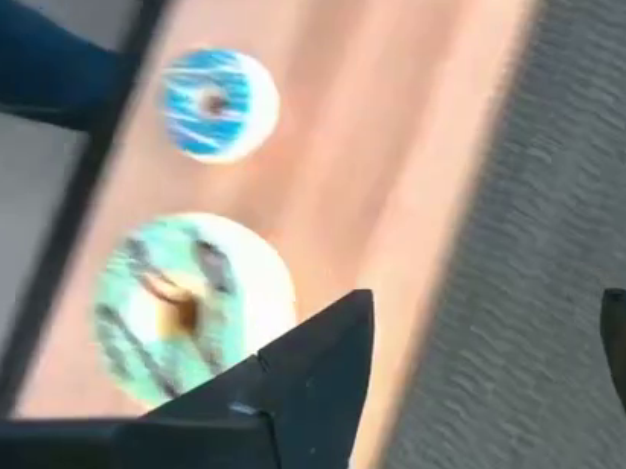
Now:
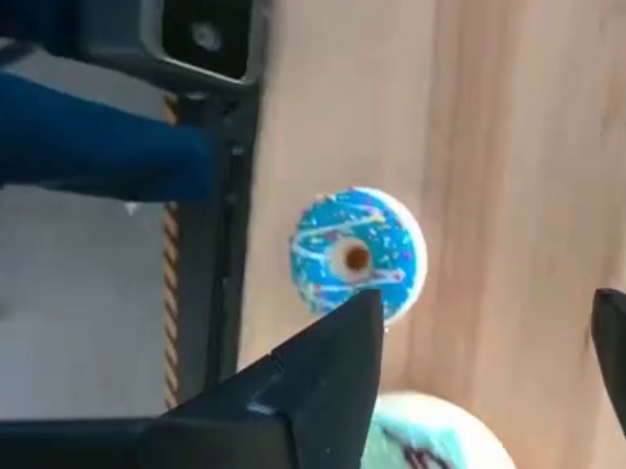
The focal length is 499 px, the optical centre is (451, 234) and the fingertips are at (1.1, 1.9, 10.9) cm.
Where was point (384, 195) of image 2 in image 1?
[248, 60]
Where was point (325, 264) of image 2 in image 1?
[190, 100]
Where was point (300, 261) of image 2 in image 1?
[171, 92]
